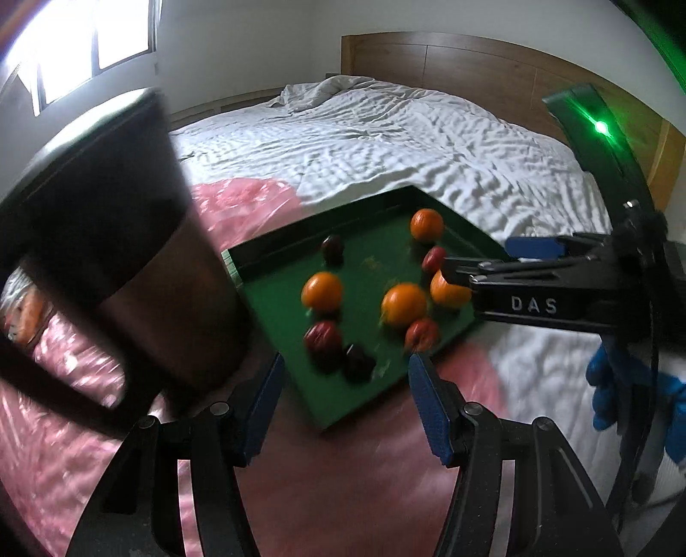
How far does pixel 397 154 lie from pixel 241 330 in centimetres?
48.6

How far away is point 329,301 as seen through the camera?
24.3 centimetres

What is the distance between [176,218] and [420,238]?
27.9 cm

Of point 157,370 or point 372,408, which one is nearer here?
point 157,370

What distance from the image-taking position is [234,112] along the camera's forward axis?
3.198 ft

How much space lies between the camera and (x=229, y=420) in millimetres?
70

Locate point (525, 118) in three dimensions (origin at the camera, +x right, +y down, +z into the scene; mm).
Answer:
(679, -639, 649)

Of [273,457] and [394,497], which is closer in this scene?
[394,497]

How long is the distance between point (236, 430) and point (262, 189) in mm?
410

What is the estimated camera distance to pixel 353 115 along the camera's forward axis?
80.3 cm

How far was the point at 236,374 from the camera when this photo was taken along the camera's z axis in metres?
0.220

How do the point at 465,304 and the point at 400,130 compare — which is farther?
the point at 400,130

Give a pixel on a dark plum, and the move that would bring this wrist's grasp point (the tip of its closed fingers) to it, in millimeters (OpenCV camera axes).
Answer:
(332,247), offset (-13, -82, 169)

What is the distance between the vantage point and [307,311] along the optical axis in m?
0.260

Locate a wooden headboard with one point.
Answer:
(472, 60)

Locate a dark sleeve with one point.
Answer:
(107,240)

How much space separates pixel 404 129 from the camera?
0.701m

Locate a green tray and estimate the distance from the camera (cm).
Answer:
(279,300), 26.9 cm

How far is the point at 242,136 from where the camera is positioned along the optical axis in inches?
26.50

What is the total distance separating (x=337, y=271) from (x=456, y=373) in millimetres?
169

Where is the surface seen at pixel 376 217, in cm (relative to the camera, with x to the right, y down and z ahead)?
(4.6, -10.3, 37.0)
